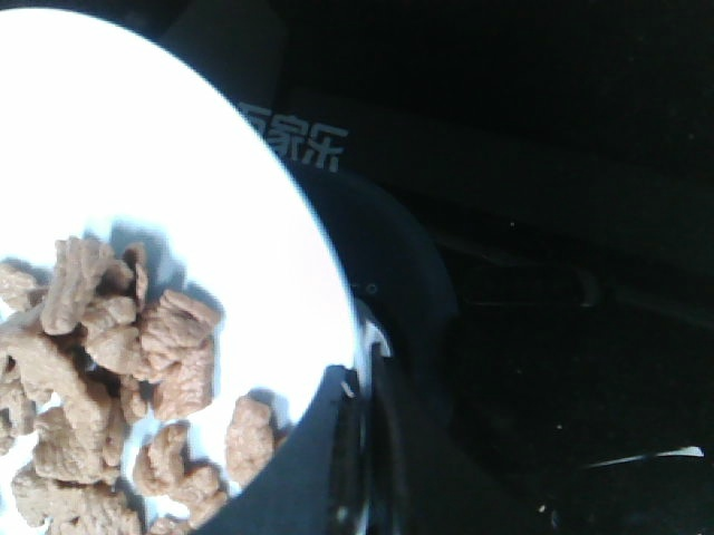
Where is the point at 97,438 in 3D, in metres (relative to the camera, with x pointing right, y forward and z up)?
(-0.068, 0.147, -0.049)

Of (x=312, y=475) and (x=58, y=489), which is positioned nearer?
(x=312, y=475)

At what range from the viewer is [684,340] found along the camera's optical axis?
0.152 metres

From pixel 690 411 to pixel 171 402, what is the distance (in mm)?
140

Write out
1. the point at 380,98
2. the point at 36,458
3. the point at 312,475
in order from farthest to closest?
1. the point at 380,98
2. the point at 36,458
3. the point at 312,475

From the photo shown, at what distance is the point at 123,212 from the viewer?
154 mm

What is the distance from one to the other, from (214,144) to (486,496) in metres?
0.098

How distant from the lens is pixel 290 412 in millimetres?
138

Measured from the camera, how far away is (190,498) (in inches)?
5.80

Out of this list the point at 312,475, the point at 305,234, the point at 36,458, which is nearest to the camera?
the point at 312,475

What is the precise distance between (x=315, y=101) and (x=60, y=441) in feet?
0.423

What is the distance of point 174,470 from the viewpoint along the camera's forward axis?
14.6cm

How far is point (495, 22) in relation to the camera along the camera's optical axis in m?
0.174

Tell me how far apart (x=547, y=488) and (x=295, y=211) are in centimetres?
11.0

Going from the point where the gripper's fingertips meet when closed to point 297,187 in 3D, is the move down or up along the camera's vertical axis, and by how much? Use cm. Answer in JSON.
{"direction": "up", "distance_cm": 4.7}

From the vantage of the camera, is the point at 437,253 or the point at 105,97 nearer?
the point at 105,97

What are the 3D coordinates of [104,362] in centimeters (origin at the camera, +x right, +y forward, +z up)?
(-6.2, 13.9, -2.7)

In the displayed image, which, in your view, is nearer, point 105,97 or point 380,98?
point 105,97

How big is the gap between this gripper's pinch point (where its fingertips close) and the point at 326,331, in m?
0.020

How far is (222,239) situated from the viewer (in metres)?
0.141

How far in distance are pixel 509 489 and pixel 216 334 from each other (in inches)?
3.81

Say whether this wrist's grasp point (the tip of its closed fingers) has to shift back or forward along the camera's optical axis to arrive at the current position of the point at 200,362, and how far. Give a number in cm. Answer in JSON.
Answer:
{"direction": "forward", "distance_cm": 2.8}

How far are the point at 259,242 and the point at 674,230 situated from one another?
115 millimetres

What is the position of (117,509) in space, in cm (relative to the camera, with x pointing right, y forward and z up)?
(-6.5, 15.2, -7.0)

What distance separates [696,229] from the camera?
15.4cm

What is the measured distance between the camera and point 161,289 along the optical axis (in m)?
0.148

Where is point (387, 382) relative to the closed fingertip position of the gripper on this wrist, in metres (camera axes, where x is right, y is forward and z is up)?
(0.003, -0.016, 0.008)
